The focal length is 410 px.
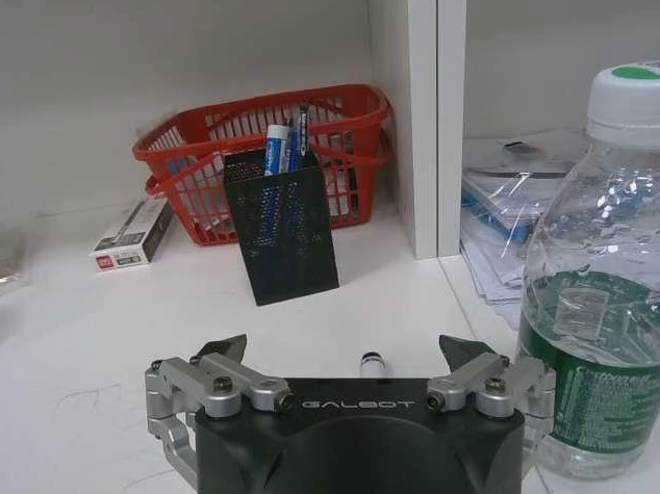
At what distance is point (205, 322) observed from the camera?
1.089 ft

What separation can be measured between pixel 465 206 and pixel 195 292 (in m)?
0.262

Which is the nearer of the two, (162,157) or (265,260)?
(265,260)

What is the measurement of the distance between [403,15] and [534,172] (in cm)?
16.6

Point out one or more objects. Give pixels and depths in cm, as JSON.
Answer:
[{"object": "pen", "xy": [370, 364], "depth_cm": 25.3}, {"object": "bottle", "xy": [598, 299], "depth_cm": 14.3}]

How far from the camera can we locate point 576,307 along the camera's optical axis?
0.149 m

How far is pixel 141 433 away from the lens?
24.8cm

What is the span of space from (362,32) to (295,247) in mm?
308

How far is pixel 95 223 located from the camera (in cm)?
54.0

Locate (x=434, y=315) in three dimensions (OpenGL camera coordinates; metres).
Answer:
(0.078, -0.051, -0.303)

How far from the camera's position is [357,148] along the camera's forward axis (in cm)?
37.7

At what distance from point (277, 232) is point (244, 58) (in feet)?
0.952

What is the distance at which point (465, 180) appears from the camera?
14.90 inches

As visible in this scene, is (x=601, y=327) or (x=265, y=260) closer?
(x=601, y=327)

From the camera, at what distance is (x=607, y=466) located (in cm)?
18.0

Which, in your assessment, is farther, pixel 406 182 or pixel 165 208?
pixel 165 208

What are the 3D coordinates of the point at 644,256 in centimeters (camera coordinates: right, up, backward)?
(10.2, -0.3, -13.3)

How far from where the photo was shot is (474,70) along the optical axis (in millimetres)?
510
